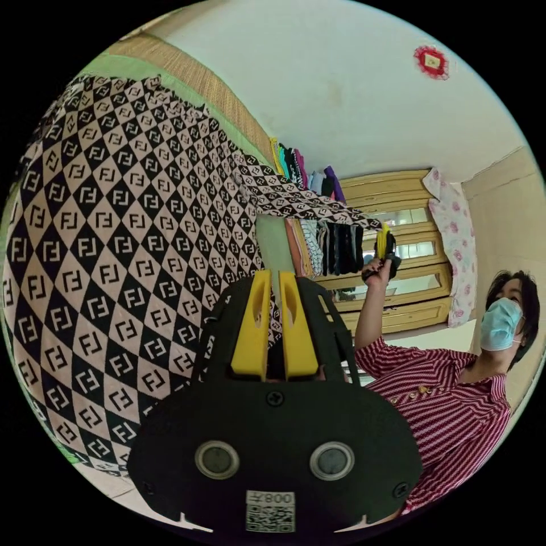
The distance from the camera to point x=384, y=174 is 1464 millimetres.
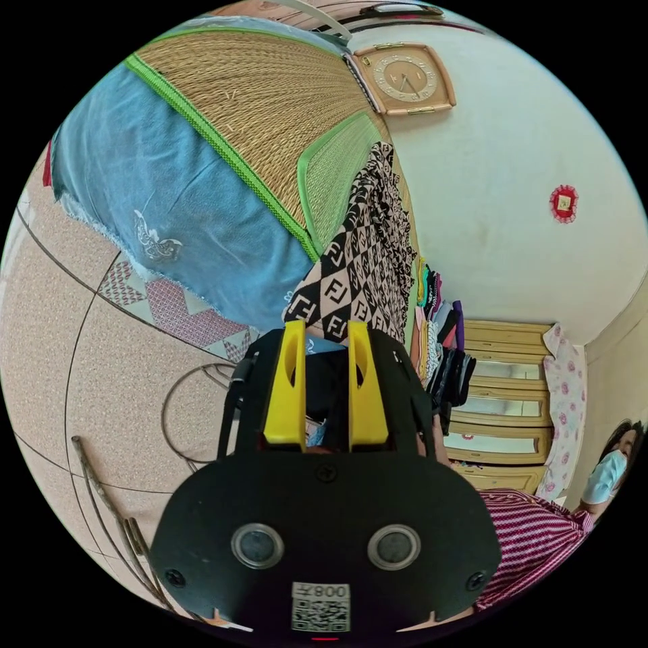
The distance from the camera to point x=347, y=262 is 250 millimetres.
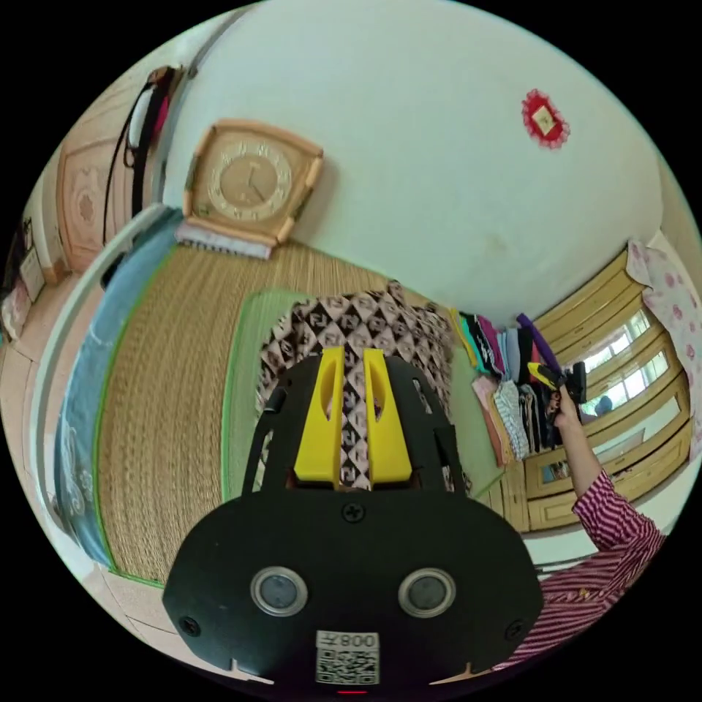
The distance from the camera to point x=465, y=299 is 1220 millimetres.
